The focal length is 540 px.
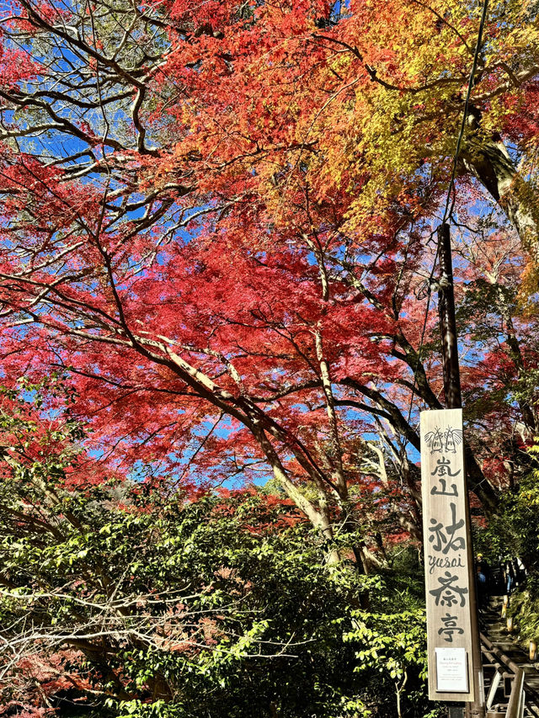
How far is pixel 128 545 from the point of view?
5375 millimetres

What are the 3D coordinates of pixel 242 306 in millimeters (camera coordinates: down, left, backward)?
(-745, 379, -7645)

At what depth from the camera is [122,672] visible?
517 cm

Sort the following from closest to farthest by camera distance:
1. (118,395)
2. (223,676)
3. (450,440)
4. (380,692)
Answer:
(450,440)
(223,676)
(380,692)
(118,395)

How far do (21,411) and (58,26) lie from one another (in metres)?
6.11

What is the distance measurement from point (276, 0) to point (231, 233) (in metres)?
3.43

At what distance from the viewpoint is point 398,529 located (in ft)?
52.1

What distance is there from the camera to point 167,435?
28.7 ft

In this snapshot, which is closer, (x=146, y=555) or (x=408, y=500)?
(x=146, y=555)

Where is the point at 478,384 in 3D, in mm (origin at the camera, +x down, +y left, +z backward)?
(607, -5028, -12867)

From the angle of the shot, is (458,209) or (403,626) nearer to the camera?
(403,626)

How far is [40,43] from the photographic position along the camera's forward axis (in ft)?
29.6

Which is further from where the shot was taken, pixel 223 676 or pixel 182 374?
pixel 182 374

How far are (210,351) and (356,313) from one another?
7.70ft

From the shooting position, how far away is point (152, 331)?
801 centimetres

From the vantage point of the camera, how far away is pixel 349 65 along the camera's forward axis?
639 centimetres

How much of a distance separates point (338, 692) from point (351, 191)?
6.96 meters

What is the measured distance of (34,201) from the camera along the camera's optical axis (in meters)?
7.19

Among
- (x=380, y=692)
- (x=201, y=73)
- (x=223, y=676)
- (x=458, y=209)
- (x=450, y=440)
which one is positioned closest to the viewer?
(x=450, y=440)

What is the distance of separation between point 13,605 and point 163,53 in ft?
29.4

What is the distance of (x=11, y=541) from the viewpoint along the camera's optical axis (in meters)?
5.28

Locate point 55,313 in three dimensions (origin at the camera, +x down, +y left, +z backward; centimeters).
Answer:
(-61, 290, -723)

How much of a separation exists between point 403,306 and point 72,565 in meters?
9.75
